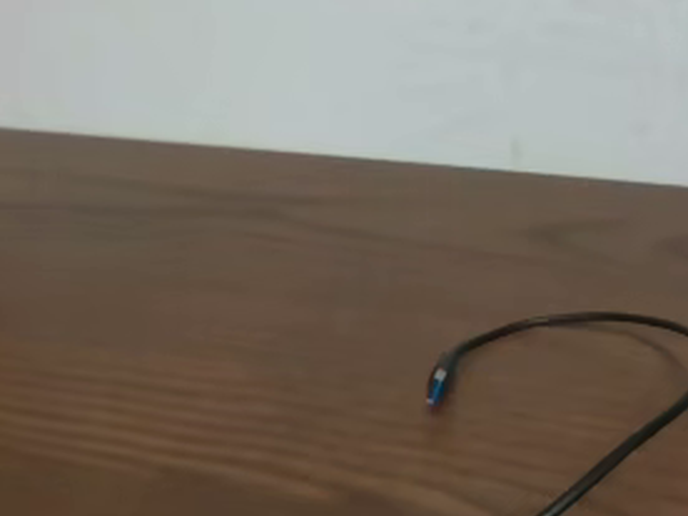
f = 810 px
Q: What's the depth to point 597,400? No need to be exact.
A: Maybe 15 inches.
Q: What's the depth to point 130,504? No need to be exact.
A: Maybe 13 inches.
Q: What's the depth to point 31,90? No need to be exact.
A: Maybe 27 inches.
Q: What's the depth to point 160,23? No need to be exact.
A: Maybe 25 inches.
Q: What's the depth to point 270,26? No need to be exact.
A: Maybe 24 inches.
Q: What's the depth to point 362,250? No need to be exact.
A: Maybe 20 inches.
Q: Find the distance between point 362,250 and point 270,26. No need to be exact.
A: I get 8 inches.
